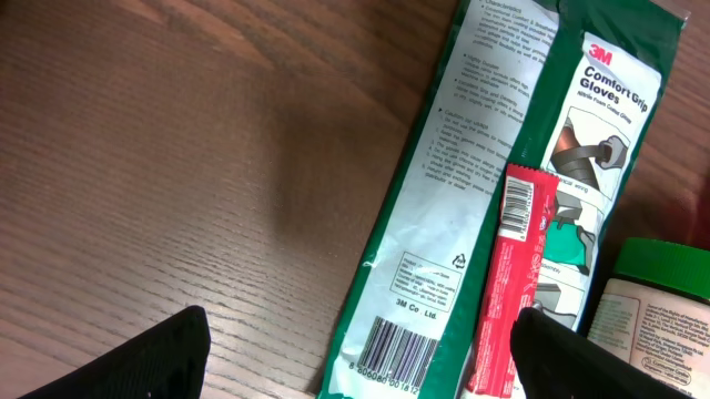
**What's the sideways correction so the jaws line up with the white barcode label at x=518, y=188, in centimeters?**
8.7 centimeters to the right.

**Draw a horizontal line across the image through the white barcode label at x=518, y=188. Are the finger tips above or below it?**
Below.

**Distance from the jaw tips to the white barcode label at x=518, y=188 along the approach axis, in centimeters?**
Around 10.7 centimeters.

